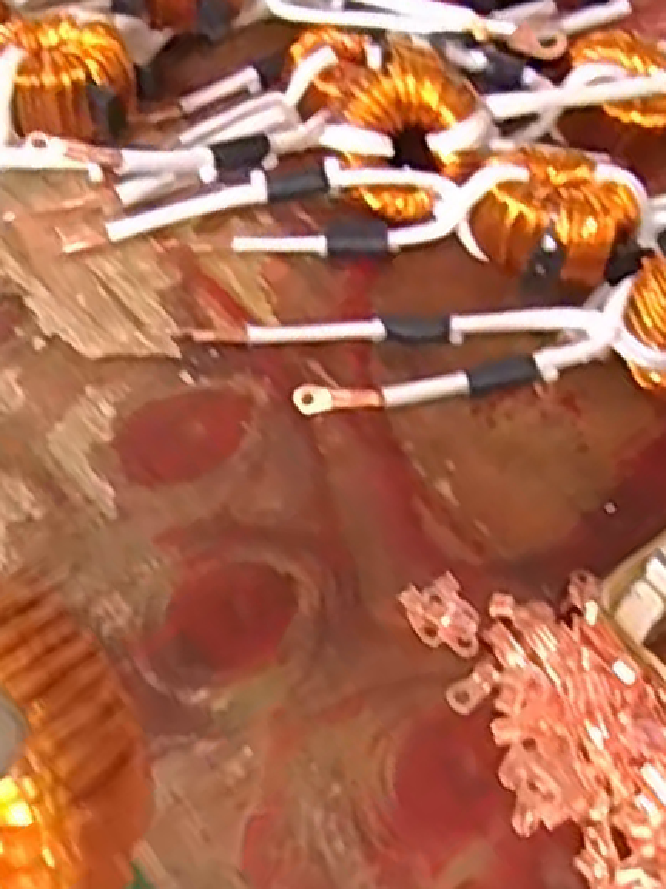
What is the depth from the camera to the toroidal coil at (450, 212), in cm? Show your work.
Opposite edges: (106, 227), (605, 267)
Physical size across the view ≈ 24.7 cm
Apparent size = sqrt((605 - 106)^2 + (267 - 227)^2) = 501 px
Focal length ≈ 1060 px
Distance from the camera = focal length * physical size / apparent size = 1060 * 24.7 / 501 = 52.3 cm
